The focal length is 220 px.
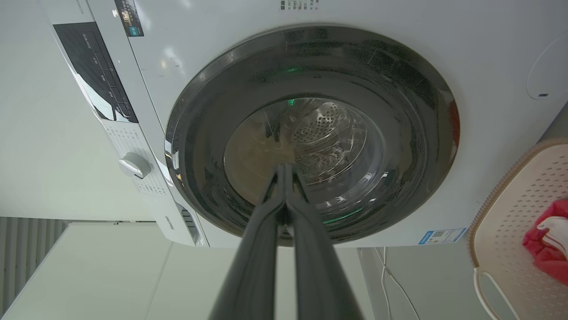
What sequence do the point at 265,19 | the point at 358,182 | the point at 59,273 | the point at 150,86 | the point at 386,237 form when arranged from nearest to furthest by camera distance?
the point at 265,19 < the point at 150,86 < the point at 358,182 < the point at 386,237 < the point at 59,273

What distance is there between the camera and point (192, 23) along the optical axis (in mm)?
275

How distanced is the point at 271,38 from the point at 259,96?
8.0cm

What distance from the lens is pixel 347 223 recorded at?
502 mm

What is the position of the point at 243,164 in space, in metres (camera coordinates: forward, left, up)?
(0.442, 0.078, -0.015)

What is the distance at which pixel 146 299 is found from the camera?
1062 mm

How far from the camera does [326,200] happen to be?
1.676 ft

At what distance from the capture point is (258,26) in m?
0.28

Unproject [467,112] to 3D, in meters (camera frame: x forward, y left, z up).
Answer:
(0.358, -0.309, 0.074)

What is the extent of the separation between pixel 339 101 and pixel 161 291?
1288 mm

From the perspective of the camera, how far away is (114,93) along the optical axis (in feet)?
1.13

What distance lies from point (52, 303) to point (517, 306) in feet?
5.79

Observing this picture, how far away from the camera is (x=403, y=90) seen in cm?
29.2

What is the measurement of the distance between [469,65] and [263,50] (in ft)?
0.99

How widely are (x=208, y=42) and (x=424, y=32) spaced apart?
11.24 inches

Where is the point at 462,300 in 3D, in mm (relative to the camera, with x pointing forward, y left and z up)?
(634, -545, -435)

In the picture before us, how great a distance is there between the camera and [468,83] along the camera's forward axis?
328 mm

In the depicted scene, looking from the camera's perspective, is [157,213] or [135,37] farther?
[157,213]

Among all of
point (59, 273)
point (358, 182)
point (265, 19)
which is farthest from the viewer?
point (59, 273)

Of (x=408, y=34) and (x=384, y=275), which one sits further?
(x=384, y=275)

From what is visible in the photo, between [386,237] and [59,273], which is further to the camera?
[59,273]

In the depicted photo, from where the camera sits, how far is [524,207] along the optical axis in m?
0.39

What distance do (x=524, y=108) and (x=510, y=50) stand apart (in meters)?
0.12
